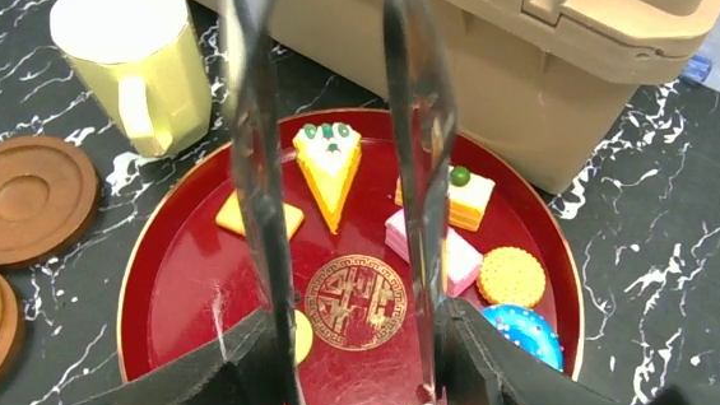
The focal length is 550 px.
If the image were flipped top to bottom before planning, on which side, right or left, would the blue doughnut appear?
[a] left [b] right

b

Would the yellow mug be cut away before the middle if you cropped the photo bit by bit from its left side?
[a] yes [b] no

a

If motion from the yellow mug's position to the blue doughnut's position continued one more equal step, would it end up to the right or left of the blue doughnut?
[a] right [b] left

a

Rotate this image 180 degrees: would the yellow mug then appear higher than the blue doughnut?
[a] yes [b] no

b

